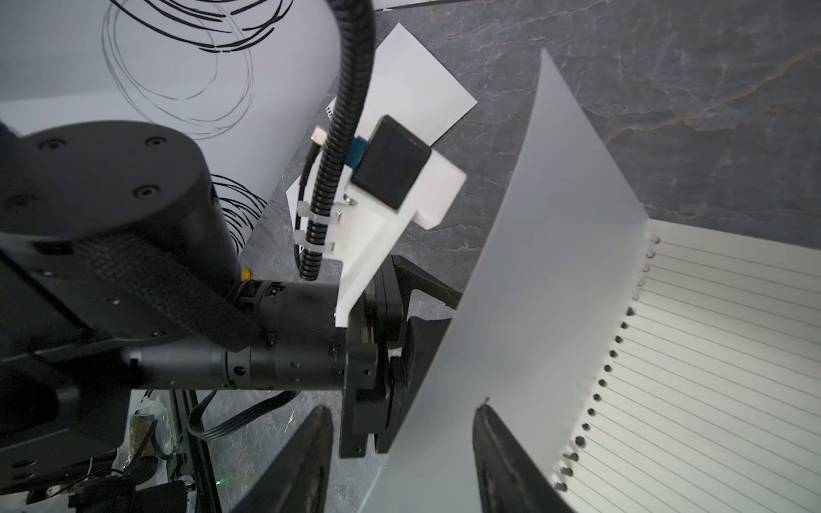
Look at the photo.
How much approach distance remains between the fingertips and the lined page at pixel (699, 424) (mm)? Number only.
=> 43
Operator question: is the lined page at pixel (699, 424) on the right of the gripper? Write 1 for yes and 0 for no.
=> 1
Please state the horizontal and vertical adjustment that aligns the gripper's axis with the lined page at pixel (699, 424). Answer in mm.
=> right 166 / down 63
